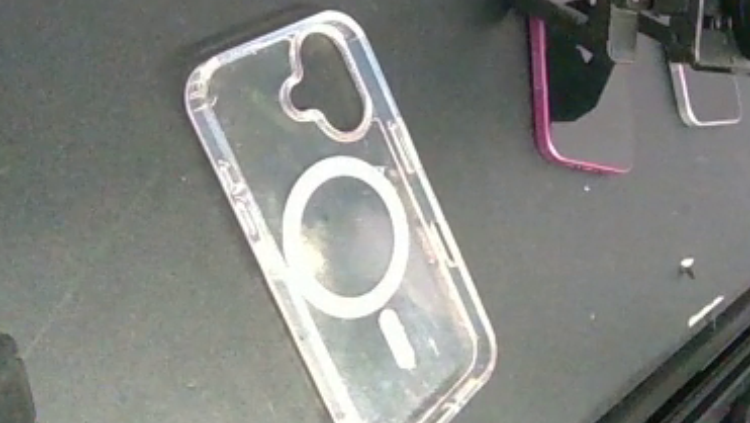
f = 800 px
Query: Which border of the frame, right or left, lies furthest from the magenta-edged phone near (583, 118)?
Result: left
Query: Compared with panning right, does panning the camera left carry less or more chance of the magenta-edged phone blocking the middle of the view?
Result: less
